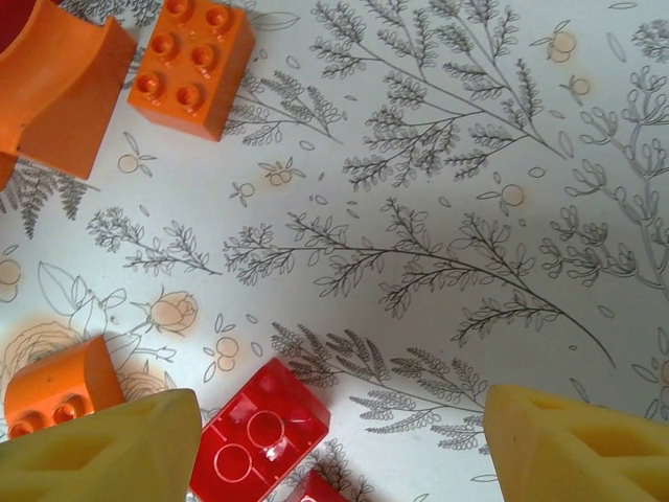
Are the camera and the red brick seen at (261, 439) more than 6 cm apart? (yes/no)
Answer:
Yes.
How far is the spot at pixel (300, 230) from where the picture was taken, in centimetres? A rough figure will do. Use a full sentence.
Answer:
The spot at pixel (300, 230) is at a depth of 17 cm.
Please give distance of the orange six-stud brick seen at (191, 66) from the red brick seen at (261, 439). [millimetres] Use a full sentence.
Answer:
The orange six-stud brick seen at (191, 66) and the red brick seen at (261, 439) sit about 138 mm from each other.
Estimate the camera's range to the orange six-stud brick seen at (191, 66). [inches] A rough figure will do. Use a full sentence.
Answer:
The estimated depth of the orange six-stud brick seen at (191, 66) from the camera is 6 in.
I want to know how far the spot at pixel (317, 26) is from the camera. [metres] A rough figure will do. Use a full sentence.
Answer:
The spot at pixel (317, 26) lies at roughly 0.17 m from the camera.
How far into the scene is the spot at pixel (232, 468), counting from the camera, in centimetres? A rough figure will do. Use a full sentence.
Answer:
From the lens, the spot at pixel (232, 468) is about 14 cm away.
